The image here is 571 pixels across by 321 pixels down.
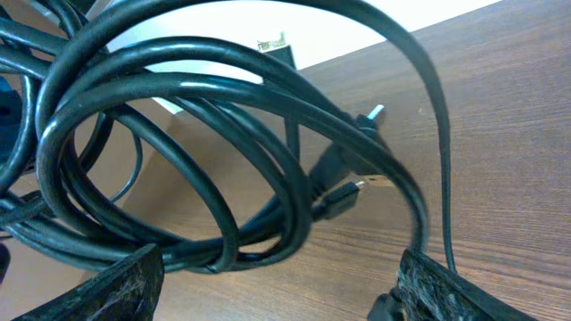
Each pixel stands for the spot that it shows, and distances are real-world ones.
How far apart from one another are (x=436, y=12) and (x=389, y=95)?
170 millimetres

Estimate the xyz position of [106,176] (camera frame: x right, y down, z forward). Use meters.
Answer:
(-0.571, 0.057, 0.930)

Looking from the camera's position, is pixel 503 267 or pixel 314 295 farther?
pixel 314 295

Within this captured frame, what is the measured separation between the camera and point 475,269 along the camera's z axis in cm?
29.2

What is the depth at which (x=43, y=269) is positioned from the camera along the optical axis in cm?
78.9

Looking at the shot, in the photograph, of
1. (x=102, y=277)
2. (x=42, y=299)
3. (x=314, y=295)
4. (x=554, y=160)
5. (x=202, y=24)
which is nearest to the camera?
(x=102, y=277)

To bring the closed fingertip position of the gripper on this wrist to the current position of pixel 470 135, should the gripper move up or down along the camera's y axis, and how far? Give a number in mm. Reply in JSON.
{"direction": "up", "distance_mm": 66}

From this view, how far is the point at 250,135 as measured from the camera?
0.328 feet

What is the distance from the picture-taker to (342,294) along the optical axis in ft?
1.186

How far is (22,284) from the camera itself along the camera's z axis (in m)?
0.755

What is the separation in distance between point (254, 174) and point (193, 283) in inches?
9.42

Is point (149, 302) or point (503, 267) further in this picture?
point (503, 267)

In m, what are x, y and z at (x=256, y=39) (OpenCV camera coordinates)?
(-0.062, -0.279, 0.674)

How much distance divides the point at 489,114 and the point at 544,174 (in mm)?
100

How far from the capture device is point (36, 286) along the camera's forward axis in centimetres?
77.4

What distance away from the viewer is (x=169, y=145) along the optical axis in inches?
4.01

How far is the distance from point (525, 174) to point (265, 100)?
13.67 inches

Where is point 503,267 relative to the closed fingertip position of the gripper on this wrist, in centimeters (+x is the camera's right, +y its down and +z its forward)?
(21.5, 7.0, 18.5)

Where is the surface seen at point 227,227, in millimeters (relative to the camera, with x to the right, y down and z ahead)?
(-22, 27, 113)

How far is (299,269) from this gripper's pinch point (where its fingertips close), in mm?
348

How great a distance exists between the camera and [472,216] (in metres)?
0.319

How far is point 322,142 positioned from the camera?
0.530 metres

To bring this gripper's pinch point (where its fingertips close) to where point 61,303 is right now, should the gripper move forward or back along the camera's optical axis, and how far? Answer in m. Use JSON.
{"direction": "back", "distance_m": 0.035}

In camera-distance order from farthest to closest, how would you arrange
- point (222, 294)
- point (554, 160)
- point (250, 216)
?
point (250, 216) > point (222, 294) > point (554, 160)

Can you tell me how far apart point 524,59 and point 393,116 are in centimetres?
17.6

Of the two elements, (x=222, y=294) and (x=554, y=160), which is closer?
(x=554, y=160)

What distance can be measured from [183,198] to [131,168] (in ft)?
1.209
